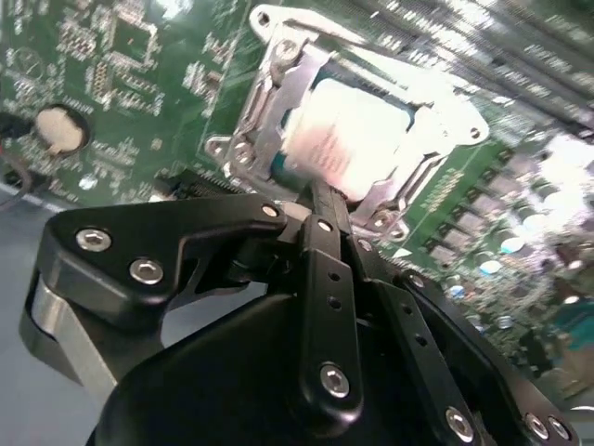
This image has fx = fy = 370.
> the camera and the cpu at (x=357, y=135) less than 110 mm apart?
[A] Yes [B] No
[B]
> Determine whether the surface at (x=456, y=334) is positioned at a distance of less than 45 mm from the camera.
[A] Yes [B] No
[B]
> how much further back is the surface at (x=438, y=106) compared to the surface at (x=367, y=374)
[A] 64 mm [B] 99 mm
[A]
> Okay, the surface at (x=478, y=187) versus the surface at (x=369, y=332): which one's closer to the camera?
[A] the surface at (x=369, y=332) [B] the surface at (x=478, y=187)
[A]
> So how far away from us is the surface at (x=402, y=353) in this picture?
[A] 43 mm [B] 81 mm
[B]
